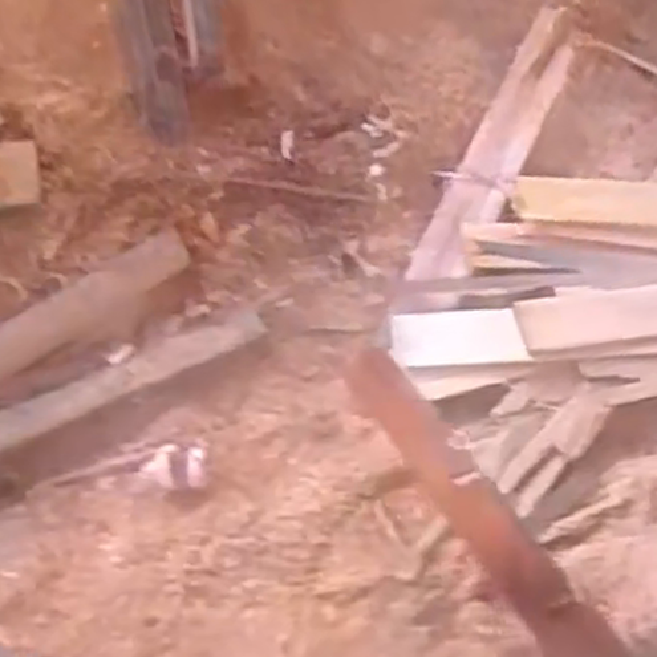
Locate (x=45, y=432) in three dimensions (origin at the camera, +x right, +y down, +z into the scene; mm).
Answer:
(-426, 150, 1559)

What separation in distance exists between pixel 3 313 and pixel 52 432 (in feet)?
0.744

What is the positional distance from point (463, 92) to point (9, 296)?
0.877m

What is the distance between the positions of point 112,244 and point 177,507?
45.1 centimetres

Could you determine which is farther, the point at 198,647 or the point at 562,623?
the point at 198,647

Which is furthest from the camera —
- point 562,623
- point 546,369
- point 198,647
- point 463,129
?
point 463,129

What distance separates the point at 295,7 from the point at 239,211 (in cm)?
40.5

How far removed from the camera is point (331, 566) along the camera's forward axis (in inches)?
57.45

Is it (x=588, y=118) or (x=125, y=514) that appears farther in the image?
(x=588, y=118)

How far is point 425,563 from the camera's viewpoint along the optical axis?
1.444 m

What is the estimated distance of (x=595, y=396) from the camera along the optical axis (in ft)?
5.156

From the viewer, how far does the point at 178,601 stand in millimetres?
1444

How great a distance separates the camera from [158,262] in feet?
5.513

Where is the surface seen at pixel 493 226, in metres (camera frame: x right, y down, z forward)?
(0.281, -0.177, 1.729)

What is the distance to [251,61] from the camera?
5.832ft

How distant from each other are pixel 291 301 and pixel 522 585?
86.5 cm

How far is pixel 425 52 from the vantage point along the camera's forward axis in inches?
71.90

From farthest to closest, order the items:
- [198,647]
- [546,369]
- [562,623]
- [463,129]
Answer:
[463,129] → [546,369] → [198,647] → [562,623]

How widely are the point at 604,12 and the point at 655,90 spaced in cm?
18.3

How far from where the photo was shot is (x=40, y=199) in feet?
5.493

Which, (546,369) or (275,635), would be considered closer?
(275,635)

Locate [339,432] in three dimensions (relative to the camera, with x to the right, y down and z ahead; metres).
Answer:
(0.015, 0.150, 1.571)

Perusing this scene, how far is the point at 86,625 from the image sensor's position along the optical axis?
1.438m
